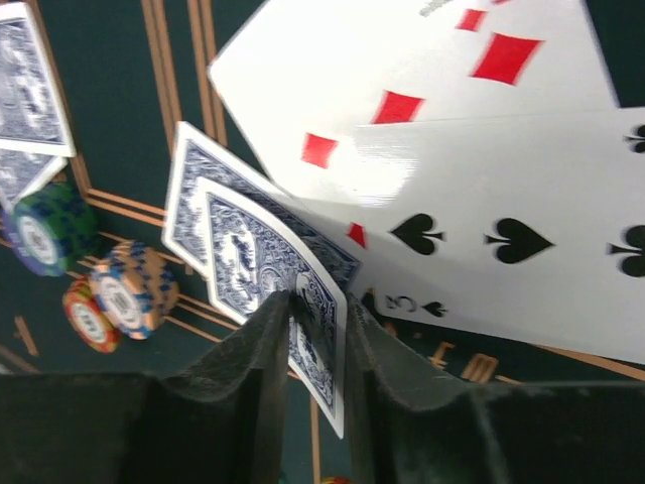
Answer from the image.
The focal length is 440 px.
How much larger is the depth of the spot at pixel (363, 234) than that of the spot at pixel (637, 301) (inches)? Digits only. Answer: 1.3
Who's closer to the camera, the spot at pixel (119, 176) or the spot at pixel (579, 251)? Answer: spot at pixel (579, 251)
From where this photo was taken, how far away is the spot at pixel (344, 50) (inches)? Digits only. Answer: 4.5
